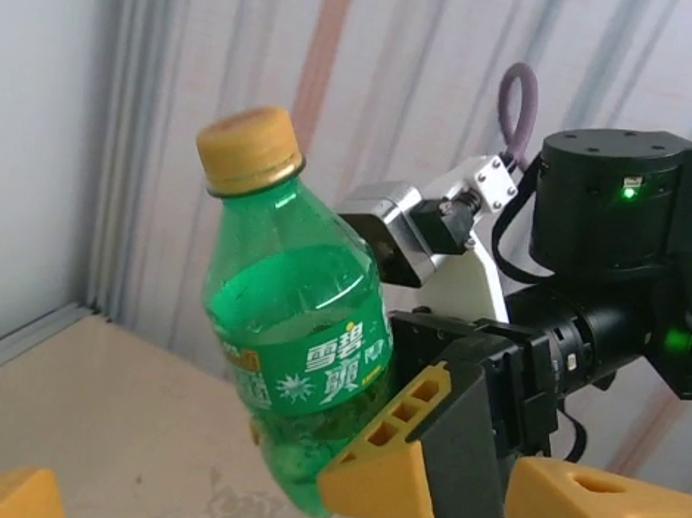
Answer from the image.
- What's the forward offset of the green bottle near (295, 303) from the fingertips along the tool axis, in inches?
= 3.6
